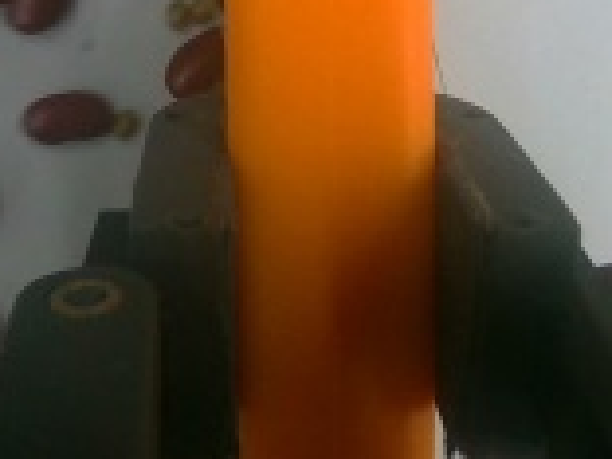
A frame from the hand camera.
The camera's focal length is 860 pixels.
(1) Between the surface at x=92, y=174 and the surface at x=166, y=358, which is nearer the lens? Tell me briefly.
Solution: Going with the surface at x=166, y=358.
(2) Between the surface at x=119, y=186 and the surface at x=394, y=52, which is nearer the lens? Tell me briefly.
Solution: Going with the surface at x=394, y=52.
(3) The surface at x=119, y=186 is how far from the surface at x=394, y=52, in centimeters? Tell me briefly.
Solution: Roughly 7.6 centimetres.
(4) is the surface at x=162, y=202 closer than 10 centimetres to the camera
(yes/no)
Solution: Yes.
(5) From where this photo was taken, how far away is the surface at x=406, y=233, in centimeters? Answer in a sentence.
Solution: It's about 7.8 centimetres away.
